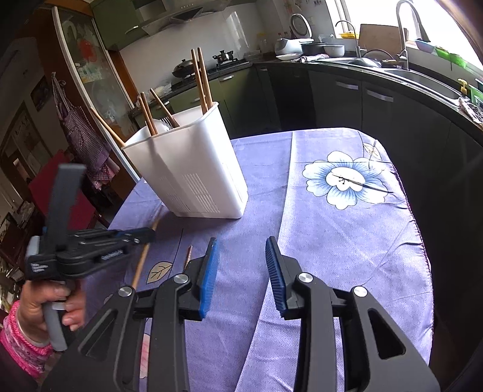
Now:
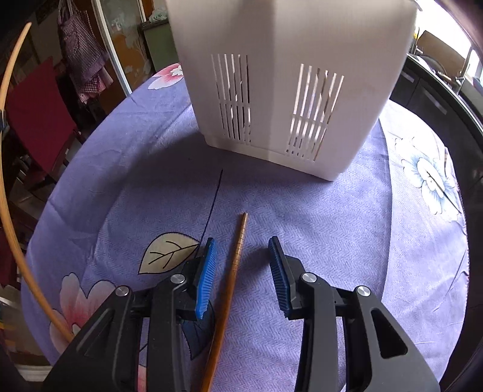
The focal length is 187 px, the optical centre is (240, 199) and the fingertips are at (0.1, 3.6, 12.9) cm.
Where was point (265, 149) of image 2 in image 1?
[199, 212]
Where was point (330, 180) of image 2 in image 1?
[237, 218]
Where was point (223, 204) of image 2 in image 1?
[183, 244]
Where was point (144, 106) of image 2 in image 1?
[143, 197]
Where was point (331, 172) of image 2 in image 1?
[233, 214]
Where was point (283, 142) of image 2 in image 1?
[201, 207]
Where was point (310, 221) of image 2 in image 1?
[223, 243]
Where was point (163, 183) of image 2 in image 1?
[156, 240]
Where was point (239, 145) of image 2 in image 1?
[188, 213]
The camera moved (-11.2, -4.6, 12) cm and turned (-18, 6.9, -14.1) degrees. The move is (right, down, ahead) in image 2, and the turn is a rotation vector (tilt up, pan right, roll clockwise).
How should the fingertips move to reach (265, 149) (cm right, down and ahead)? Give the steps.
In image 1: (199, 212)
Lens distortion: small
Corrected for the turn = (199, 212) rotated by (18, -6.9, 14.1) degrees = (178, 138)
Shift in x = 178 - 265 = -87 px
Pixels from centre = 178 - 240 = -62 px
Depth = (focal length * move right - pixels from centre * move ahead) / shift = (187 * (-11.2) - (-62) * 12) / (-87) = (-2094.4 - (-744)) / (-87) = -1350.4 / (-87) = 15.5 cm
Right of the camera: about 2.2 cm
Down from the camera: about -4.3 cm
From the fingertips = (right, down, depth) - fingertips = (2.2, -4.3, 15.5) - (0.1, 3.6, 12.9) = (2.1, -7.9, 2.6) cm
Between the fingers? no
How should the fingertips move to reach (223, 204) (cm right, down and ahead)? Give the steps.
In image 1: (183, 244)
Lens distortion: too large to triangulate
Depth by eye: about 14.6 cm
Right of the camera = (x - centre x) * depth / focal length = (223 - 240) * 14.6 / 187 = -1.3 cm
Down from the camera = (y - centre y) * depth / focal length = (204 - 199) * 14.6 / 187 = 0.4 cm
From the fingertips = (right, down, depth) - fingertips = (-1.3, 0.4, 14.6) - (0.1, 3.6, 12.9) = (-1.4, -3.2, 1.7) cm
Between the fingers? no
